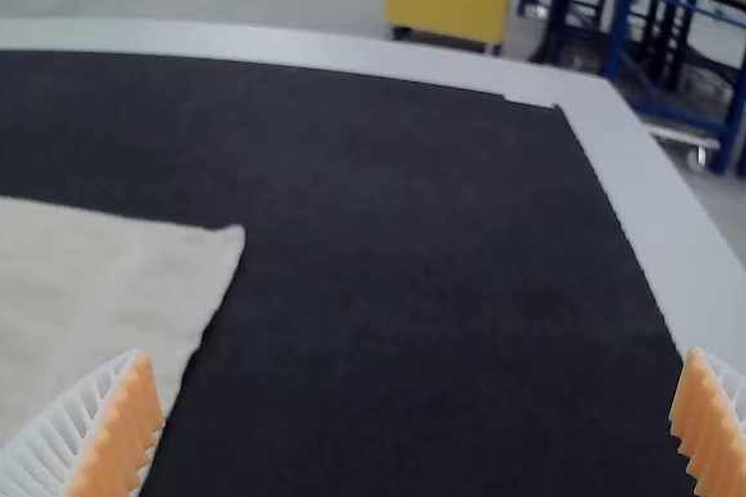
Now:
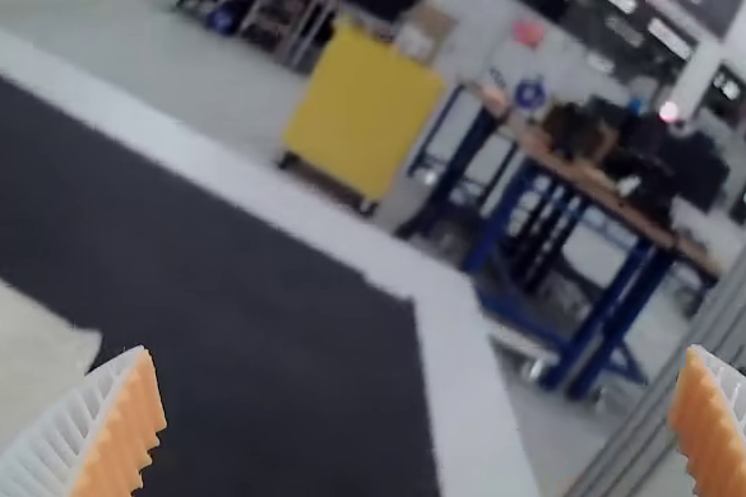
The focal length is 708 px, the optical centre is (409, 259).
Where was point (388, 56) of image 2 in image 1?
out of view
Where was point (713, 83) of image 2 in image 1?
out of view
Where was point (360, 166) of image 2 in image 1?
[471, 18]
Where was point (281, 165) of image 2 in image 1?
[394, 38]
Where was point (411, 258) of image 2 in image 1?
[547, 73]
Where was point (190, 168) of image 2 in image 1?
[300, 57]
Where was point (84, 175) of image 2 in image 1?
[193, 97]
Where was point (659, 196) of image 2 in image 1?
out of view
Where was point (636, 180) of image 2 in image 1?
out of view
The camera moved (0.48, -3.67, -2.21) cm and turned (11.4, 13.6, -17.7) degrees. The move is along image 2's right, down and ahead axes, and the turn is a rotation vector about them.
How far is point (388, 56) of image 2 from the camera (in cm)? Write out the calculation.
In image 1: out of view, so can't triangulate
Estimated depth ≈ 371.2 cm
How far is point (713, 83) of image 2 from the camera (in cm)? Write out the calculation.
In image 1: out of view, so can't triangulate
Estimated depth ≈ 619.8 cm
